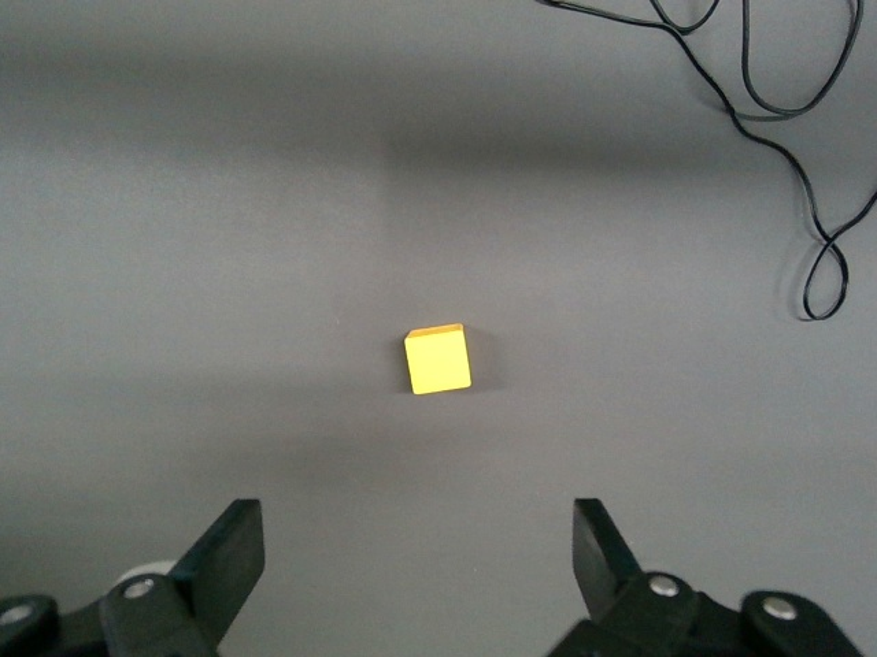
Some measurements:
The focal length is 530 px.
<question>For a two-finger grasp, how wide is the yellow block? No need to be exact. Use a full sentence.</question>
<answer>The yellow block measures 5 cm across.</answer>
